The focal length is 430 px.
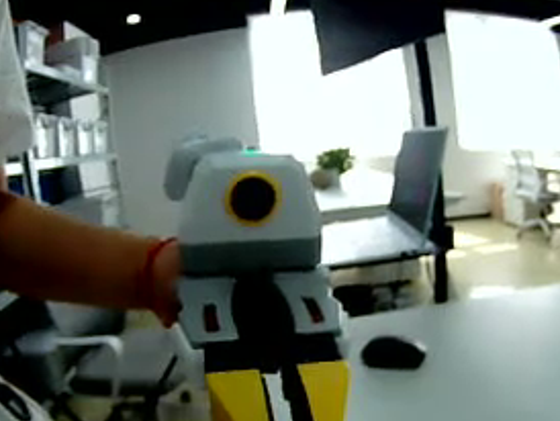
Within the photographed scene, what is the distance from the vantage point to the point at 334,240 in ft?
3.284

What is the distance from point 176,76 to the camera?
4276mm

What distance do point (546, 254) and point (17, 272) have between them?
385.2 cm

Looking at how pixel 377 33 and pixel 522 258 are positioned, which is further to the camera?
pixel 522 258

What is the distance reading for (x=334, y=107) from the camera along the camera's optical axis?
14.052 feet

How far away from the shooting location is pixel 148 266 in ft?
1.005

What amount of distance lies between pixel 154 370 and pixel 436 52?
14.363 ft

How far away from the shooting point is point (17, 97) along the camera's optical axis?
0.323 m

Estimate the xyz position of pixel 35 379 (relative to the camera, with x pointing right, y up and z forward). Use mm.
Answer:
(-1000, -643, 1456)

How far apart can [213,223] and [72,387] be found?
146.9 centimetres

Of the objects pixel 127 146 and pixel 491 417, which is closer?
pixel 491 417

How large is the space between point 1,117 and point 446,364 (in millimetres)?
644

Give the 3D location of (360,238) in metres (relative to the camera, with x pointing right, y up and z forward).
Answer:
(0.185, -0.062, 0.983)

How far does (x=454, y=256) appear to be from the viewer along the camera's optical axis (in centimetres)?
348.2

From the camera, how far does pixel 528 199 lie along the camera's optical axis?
150.48 inches

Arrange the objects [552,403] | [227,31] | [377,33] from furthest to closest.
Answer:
[227,31] → [377,33] → [552,403]

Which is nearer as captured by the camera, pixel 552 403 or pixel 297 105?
pixel 552 403

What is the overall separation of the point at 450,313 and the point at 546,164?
4040 mm

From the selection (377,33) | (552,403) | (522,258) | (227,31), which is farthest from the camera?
(227,31)

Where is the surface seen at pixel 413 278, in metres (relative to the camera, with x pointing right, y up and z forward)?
(0.849, -0.420, 2.627)

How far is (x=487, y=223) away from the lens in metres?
4.464

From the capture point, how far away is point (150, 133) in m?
4.319

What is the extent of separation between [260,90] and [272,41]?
0.541 m
